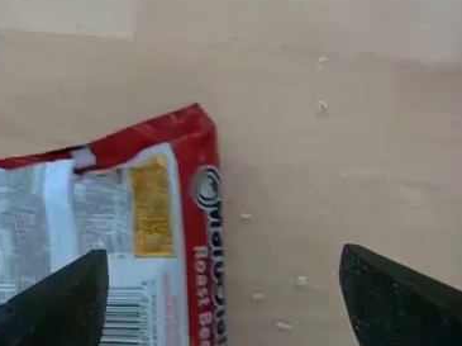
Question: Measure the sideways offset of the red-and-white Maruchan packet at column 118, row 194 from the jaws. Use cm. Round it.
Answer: 3 centimetres to the left

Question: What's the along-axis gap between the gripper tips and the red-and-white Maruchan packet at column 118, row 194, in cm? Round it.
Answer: 3 centimetres

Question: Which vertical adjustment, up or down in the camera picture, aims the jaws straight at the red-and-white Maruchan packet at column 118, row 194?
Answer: up

